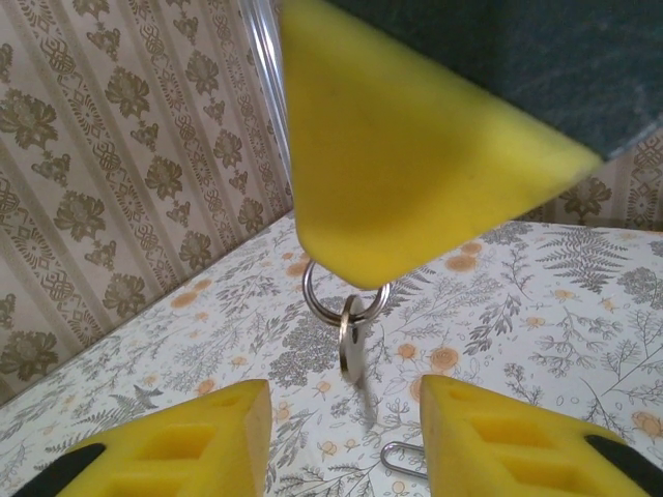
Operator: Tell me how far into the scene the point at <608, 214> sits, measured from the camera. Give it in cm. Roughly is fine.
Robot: 58 centimetres
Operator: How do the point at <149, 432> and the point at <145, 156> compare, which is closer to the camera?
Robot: the point at <149, 432>
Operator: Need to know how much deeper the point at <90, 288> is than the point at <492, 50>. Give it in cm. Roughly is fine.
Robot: 55 centimetres
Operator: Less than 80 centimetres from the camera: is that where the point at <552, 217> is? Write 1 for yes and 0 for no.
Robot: 1
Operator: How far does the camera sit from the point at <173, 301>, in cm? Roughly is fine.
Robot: 62 centimetres
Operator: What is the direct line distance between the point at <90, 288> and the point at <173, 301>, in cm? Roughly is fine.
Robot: 12 centimetres
